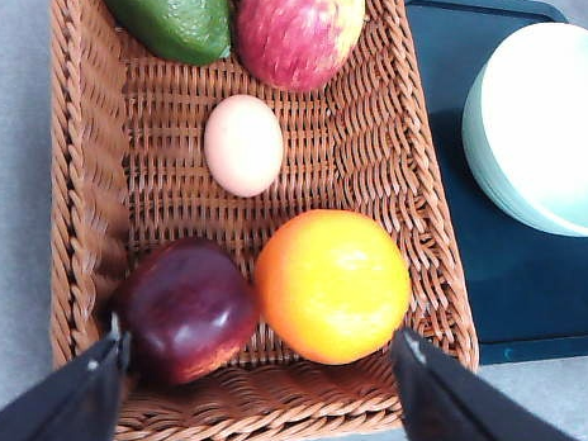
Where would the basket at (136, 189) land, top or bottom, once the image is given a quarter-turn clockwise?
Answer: top
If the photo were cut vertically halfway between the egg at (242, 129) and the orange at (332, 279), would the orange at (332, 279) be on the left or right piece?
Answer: right
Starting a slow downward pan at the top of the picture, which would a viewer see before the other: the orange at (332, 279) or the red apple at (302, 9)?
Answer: the red apple
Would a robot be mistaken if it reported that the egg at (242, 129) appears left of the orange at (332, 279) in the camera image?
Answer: no
